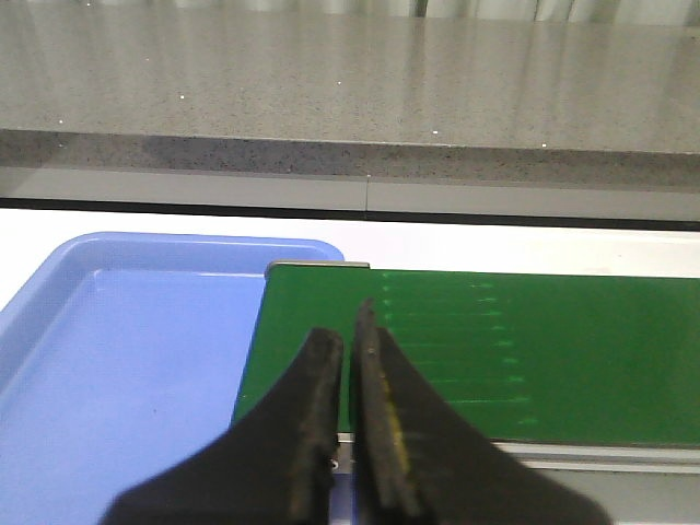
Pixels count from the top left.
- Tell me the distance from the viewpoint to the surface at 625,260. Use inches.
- 21.9 inches
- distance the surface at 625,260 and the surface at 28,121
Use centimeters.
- 64.3 centimeters
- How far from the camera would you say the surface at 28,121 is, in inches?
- 22.7 inches
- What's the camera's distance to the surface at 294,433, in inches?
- 2.9 inches
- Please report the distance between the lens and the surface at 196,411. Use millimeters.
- 382 millimeters
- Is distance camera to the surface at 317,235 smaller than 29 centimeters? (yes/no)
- no
